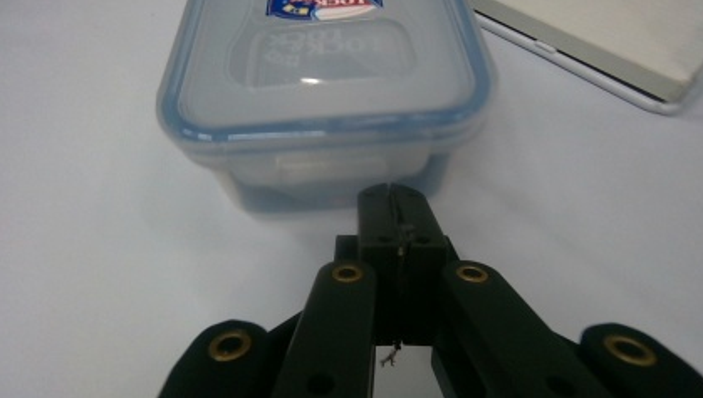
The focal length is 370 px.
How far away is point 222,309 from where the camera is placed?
11.7cm

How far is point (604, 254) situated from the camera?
0.12 meters

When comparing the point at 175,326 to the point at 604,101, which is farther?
the point at 604,101

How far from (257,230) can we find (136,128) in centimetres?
8.0

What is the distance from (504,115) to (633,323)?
89mm

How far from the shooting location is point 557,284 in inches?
4.57

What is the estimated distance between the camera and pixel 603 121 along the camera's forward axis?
151 millimetres

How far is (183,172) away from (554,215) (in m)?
0.14

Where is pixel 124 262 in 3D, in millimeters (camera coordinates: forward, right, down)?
(127, -79, 22)

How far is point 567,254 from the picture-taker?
4.77 inches

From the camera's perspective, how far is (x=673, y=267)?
0.12 meters

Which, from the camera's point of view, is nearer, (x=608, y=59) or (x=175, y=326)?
(x=175, y=326)

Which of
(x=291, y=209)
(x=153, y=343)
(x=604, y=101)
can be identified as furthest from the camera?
(x=604, y=101)

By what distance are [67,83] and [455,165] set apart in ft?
0.62

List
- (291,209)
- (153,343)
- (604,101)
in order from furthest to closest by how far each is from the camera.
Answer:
(604,101)
(291,209)
(153,343)

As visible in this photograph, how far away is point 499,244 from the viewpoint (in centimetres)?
12.4

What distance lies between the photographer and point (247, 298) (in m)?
0.12

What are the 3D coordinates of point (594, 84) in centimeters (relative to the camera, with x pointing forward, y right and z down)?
(16.2, 10.9, -5.1)

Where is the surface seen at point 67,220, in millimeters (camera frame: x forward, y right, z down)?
(137, -107, 8)

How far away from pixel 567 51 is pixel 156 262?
0.628ft

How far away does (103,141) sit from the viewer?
0.517ft

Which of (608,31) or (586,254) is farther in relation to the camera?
(608,31)

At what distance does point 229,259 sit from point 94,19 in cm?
18.2
